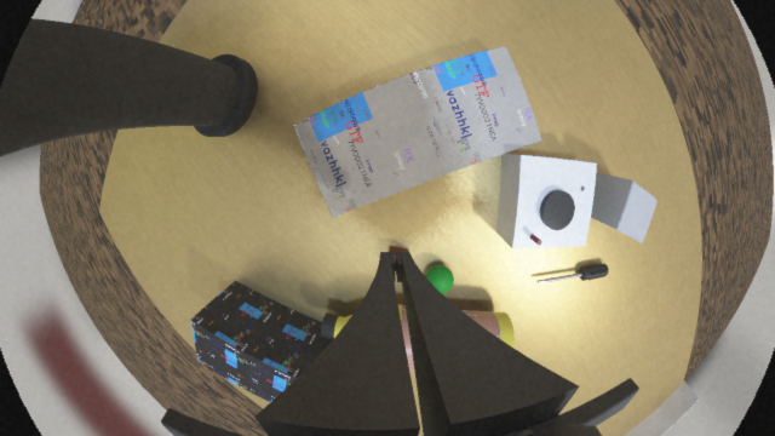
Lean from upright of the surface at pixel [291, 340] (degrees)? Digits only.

0

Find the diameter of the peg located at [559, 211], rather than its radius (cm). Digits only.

3.3

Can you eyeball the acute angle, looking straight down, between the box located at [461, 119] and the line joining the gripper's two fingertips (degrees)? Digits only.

22

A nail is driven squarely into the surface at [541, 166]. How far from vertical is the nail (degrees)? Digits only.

0

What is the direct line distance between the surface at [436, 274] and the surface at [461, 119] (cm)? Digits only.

13.4

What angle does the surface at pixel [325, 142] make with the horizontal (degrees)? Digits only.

0

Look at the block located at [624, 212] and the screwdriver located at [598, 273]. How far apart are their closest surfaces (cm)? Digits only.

4.7

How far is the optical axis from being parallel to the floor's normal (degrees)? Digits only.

16

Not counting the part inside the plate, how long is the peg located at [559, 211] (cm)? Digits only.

0.7

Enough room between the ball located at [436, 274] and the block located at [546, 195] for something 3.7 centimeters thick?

Yes.

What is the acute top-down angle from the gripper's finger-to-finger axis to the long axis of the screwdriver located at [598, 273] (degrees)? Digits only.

5

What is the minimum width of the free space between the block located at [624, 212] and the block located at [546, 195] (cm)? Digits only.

1.5

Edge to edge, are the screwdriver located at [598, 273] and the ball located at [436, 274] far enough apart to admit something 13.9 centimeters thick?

No.

